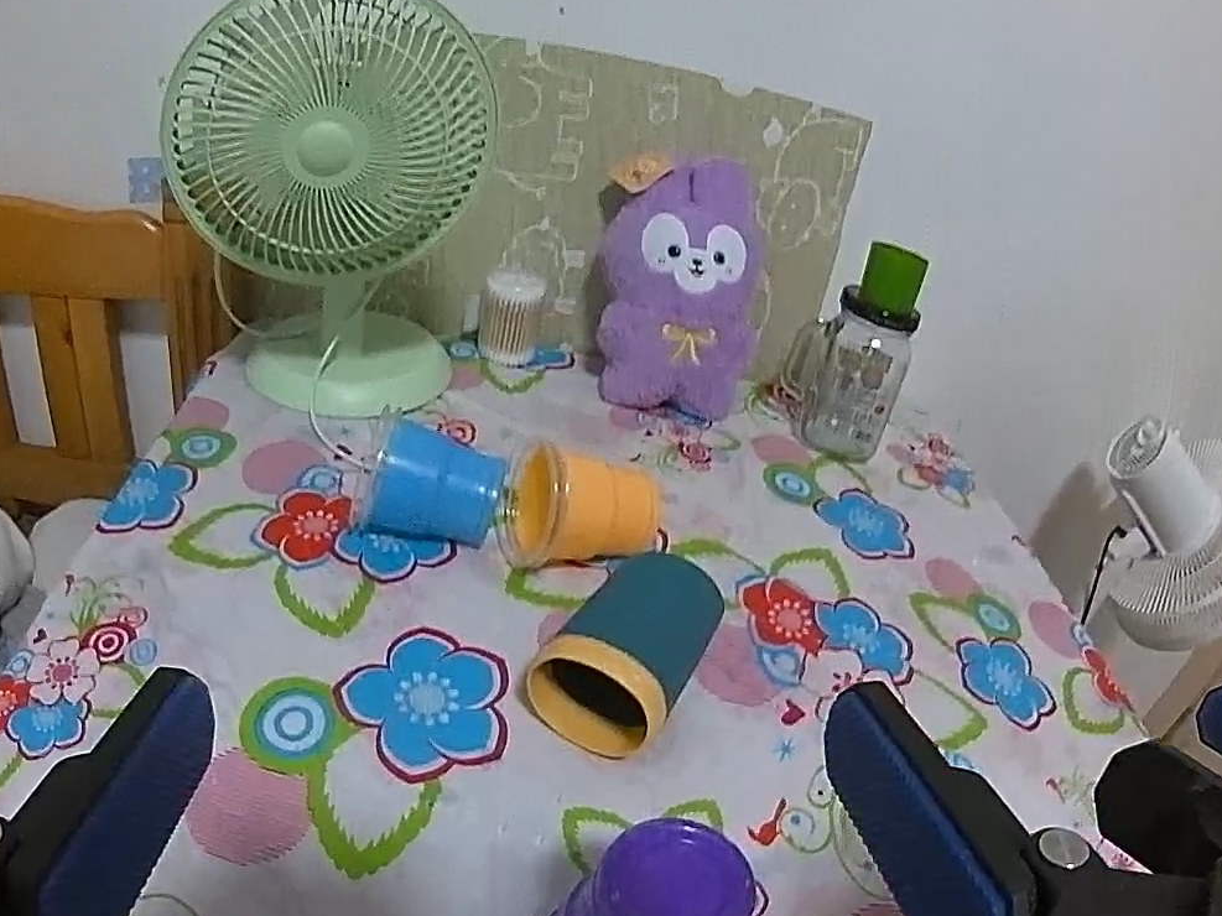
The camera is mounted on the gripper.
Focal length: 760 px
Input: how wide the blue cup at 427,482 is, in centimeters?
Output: My estimate is 7.7 centimeters.
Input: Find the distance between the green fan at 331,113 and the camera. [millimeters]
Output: Depth: 412 millimeters.
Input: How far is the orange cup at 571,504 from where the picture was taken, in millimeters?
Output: Somewhere near 420 millimeters.
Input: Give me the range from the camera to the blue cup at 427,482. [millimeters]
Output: Looks like 433 millimeters.
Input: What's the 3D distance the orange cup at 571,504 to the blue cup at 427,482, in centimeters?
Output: roughly 8.3 centimeters
